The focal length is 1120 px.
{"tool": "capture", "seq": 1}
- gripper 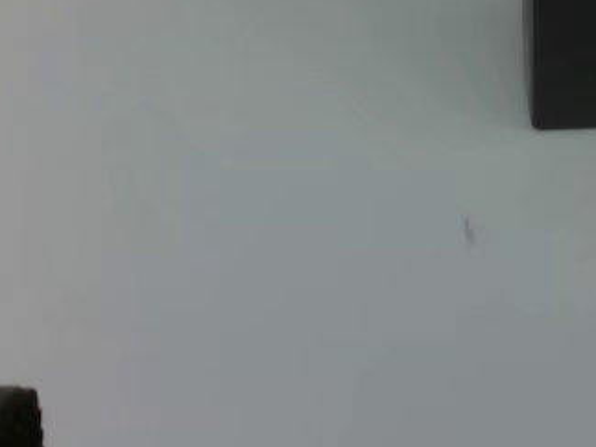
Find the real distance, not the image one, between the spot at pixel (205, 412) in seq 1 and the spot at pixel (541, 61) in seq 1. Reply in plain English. 16.6 centimeters
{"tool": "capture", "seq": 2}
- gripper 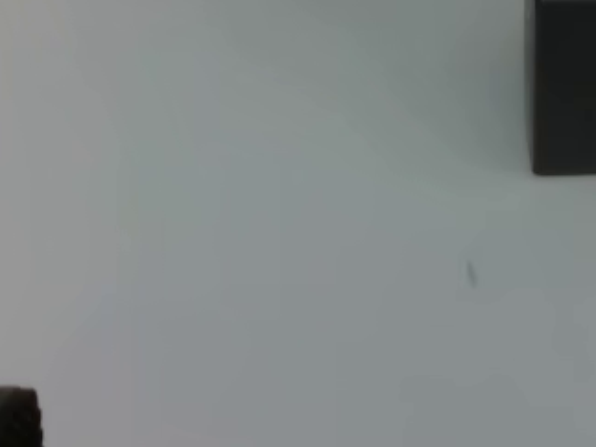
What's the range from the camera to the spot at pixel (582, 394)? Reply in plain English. Depth: 38.8 centimeters.
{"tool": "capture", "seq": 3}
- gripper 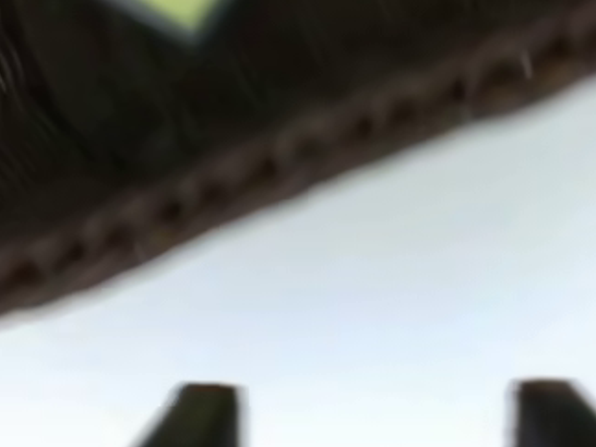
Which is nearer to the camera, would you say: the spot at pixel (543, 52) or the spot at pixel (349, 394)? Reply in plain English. That would be the spot at pixel (543, 52).
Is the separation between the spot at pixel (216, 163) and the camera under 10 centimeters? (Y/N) N
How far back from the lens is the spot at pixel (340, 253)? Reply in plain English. About 32.0 centimeters.
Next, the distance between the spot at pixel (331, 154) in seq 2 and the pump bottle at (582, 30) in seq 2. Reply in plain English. They're about 12.9 centimeters apart.
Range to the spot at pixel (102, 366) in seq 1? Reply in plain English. Its depth is about 39.8 centimeters.
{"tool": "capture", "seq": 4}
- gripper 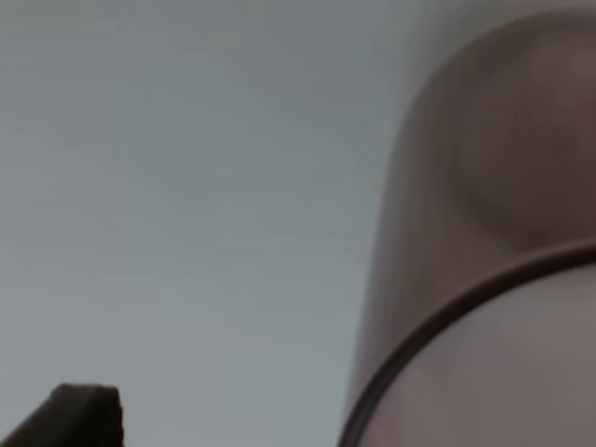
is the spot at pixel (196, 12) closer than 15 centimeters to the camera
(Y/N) N
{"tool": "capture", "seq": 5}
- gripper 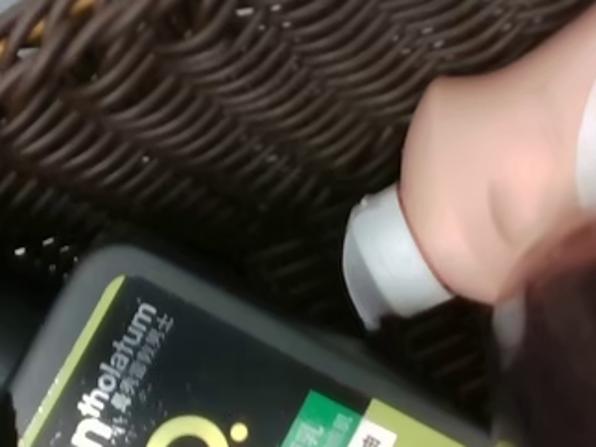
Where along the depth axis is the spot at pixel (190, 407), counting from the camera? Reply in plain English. The spot at pixel (190, 407) sits about 21.7 centimeters away.
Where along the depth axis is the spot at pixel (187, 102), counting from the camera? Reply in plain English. About 23.0 centimeters from the camera.
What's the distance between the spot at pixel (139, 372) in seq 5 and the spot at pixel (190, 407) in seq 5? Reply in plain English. Straight line: 1.2 centimeters.
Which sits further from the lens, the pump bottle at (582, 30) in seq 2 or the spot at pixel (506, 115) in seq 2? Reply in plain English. The spot at pixel (506, 115) in seq 2, I'd say.
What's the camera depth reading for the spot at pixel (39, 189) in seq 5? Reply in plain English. Roughly 24.4 centimeters from the viewpoint.
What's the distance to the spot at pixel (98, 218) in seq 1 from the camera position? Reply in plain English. It's 42.9 centimeters away.
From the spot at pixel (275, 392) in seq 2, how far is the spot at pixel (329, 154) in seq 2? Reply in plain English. 10.1 centimeters or so.
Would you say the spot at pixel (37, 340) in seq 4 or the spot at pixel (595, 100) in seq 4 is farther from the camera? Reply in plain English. It's the spot at pixel (37, 340) in seq 4.
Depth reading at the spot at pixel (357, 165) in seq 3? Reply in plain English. It's 21.6 centimeters away.
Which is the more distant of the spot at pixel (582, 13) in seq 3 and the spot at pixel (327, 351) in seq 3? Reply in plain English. The spot at pixel (327, 351) in seq 3 is further away.
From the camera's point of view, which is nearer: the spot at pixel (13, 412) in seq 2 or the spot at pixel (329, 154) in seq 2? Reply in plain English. That's the spot at pixel (13, 412) in seq 2.
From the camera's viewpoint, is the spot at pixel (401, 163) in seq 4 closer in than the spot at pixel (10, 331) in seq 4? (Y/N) Y
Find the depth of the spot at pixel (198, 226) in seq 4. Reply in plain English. Roughly 22.0 centimeters from the viewpoint.
